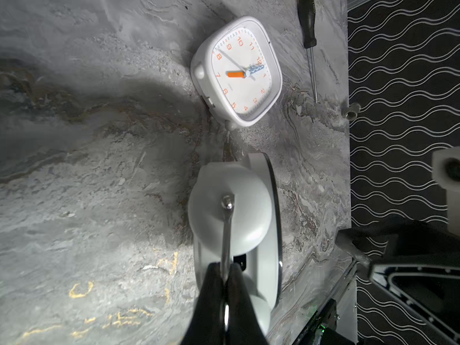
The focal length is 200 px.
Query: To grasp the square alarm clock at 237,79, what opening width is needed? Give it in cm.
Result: 9.6 centimetres
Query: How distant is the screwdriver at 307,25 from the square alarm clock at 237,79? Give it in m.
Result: 0.257 metres
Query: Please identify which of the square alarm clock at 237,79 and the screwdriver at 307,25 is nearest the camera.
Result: The square alarm clock
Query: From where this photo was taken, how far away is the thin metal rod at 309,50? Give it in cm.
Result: 39.2 centimetres
